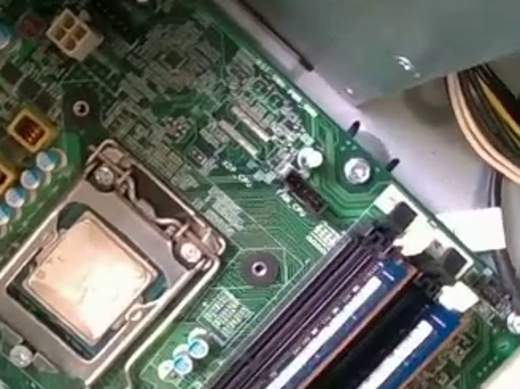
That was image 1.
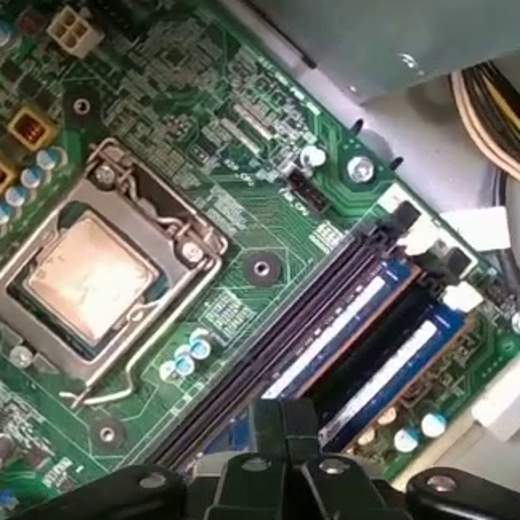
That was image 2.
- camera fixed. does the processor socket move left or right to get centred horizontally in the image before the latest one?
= right
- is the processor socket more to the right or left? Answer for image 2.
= left
